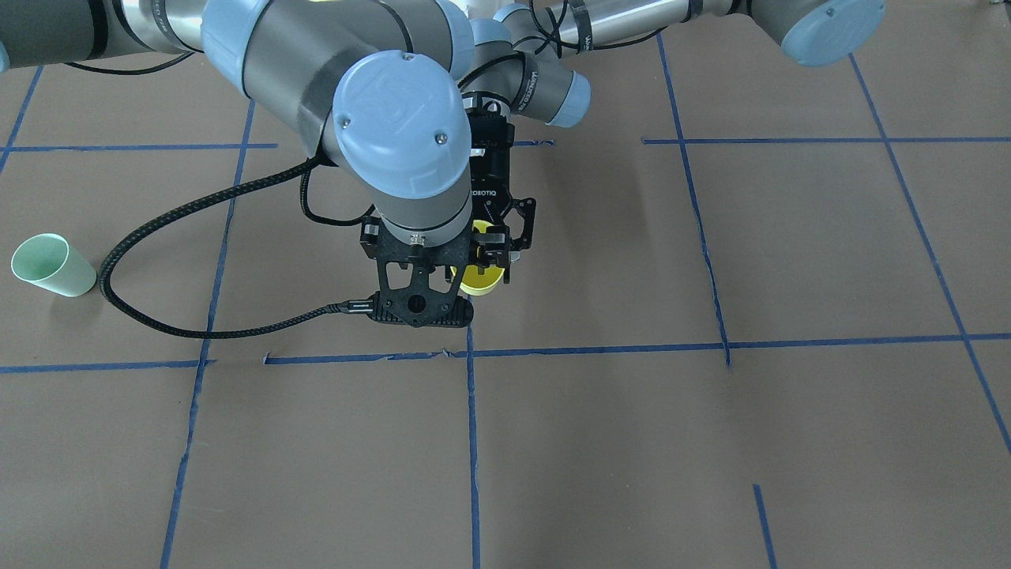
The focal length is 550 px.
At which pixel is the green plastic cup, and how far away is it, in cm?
(54, 263), 82.1 cm
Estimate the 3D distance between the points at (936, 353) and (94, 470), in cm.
126.7
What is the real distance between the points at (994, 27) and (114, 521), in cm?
187.2
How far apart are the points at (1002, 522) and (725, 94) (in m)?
0.817
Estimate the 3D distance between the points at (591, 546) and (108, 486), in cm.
65.9
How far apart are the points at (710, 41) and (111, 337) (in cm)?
121.4
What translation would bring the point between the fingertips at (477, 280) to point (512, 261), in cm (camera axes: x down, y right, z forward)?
-2.3, 4.2, -0.4
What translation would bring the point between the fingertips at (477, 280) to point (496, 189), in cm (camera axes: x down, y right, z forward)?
-11.3, 2.3, 0.5
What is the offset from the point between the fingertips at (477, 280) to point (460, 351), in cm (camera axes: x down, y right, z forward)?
10.5, -3.6, 16.9
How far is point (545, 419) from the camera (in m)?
0.797
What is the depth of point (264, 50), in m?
0.334
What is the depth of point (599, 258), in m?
0.914
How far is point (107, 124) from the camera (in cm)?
97.5
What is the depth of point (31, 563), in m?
0.698
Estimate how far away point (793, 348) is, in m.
0.857
